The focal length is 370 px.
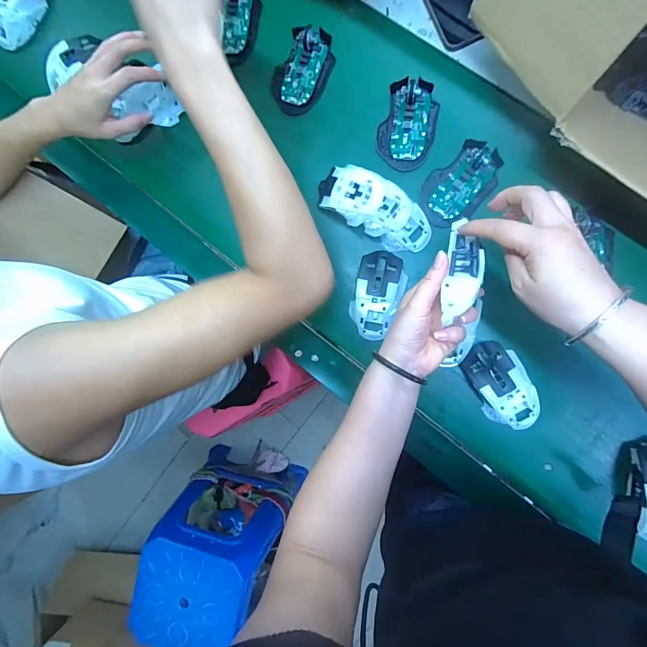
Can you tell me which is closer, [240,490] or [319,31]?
[319,31]

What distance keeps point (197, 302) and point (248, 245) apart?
7.4 cm

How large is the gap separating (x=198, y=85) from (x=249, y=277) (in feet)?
0.56

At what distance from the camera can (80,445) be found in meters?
0.34

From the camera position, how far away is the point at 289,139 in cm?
52.8

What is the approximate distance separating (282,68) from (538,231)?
43.7 cm

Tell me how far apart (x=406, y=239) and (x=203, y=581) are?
3.123ft

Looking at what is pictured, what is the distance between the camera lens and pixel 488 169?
46.1cm

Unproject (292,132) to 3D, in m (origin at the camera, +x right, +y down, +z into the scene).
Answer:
(-0.044, -0.278, 0.524)

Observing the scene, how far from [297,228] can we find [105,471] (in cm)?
155.4

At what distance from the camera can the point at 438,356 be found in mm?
375

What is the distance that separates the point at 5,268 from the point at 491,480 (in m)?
0.62

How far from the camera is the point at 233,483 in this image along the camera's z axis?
47.27 inches

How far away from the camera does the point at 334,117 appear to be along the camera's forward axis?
513 millimetres

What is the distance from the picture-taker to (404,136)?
0.48 m

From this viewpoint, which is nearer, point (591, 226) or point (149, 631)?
point (591, 226)

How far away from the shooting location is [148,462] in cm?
141.1

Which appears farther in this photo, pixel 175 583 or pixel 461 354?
pixel 175 583

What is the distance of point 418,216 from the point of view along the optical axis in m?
0.47

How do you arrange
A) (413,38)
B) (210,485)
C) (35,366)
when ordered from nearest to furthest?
1. (35,366)
2. (413,38)
3. (210,485)

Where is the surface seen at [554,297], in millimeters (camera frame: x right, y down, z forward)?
(177, -20, 275)

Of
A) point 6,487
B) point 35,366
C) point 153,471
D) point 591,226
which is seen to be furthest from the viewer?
point 153,471

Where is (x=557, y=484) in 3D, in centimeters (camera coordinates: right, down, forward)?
(29.5, 20.2, 46.2)
